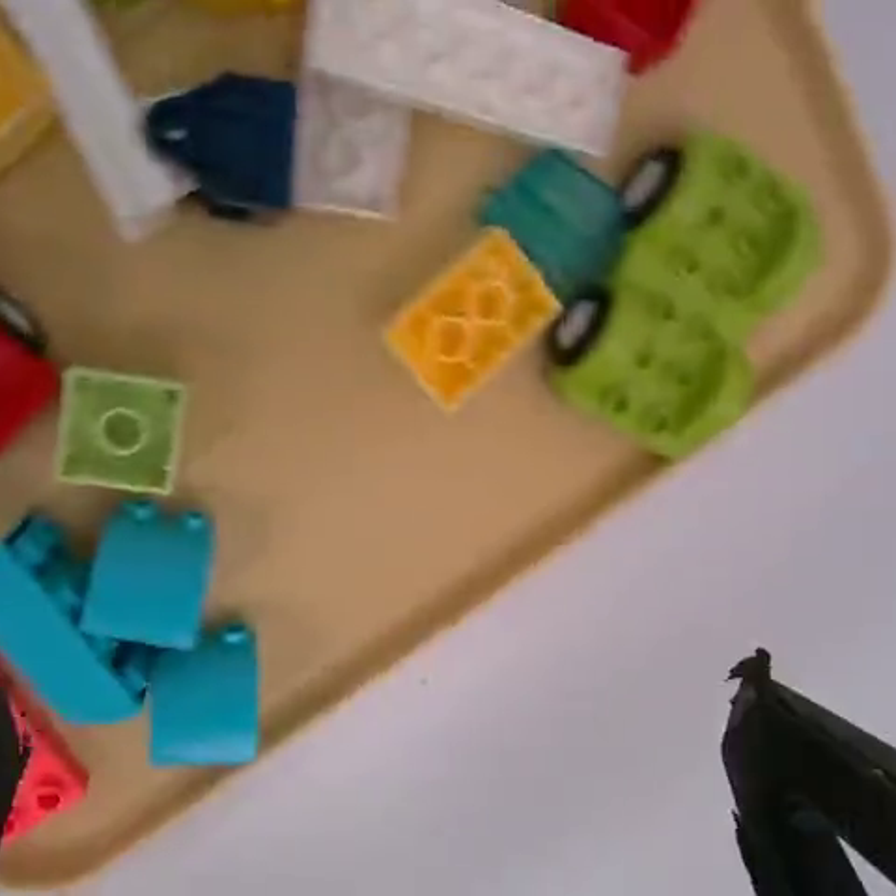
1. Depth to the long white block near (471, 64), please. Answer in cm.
I'd say 20.4 centimetres.
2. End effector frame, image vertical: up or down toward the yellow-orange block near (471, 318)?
The answer is up.
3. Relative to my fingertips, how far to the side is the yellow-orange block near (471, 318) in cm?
3.0 centimetres to the right, roughly.
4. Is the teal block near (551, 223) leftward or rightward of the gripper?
Right, judging by the image.
